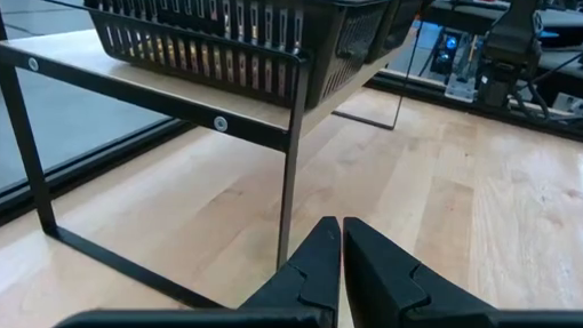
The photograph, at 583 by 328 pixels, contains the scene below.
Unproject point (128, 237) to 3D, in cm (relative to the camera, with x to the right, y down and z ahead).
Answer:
(-13.6, 6.1, 31.3)

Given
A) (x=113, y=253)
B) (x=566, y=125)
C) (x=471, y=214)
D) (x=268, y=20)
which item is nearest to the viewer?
(x=268, y=20)

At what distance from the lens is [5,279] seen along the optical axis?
0.869 ft

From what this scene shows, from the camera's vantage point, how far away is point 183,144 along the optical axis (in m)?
0.457

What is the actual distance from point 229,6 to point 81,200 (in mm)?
268

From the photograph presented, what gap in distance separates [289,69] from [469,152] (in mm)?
447

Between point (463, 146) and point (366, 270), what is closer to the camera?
point (366, 270)

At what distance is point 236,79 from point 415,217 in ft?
0.871

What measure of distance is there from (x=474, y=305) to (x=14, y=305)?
0.968ft

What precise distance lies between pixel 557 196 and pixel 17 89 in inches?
21.86

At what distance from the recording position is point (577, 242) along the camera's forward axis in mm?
366

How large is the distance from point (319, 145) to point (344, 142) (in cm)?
3.9

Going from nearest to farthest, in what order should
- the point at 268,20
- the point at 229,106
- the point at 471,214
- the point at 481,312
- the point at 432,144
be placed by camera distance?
the point at 481,312 → the point at 268,20 → the point at 229,106 → the point at 471,214 → the point at 432,144

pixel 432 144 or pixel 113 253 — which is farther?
pixel 432 144

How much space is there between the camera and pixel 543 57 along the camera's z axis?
926 mm

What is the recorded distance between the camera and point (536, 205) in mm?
421

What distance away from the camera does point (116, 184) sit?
371 mm

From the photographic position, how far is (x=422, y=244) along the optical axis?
34.2 centimetres

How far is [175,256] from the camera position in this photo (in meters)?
0.300

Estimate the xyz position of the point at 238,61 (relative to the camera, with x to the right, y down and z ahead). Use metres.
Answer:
(-0.025, -0.048, 0.175)

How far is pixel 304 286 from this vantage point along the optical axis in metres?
0.066

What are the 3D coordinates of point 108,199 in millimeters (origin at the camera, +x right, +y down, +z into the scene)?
(-172, 33, 351)
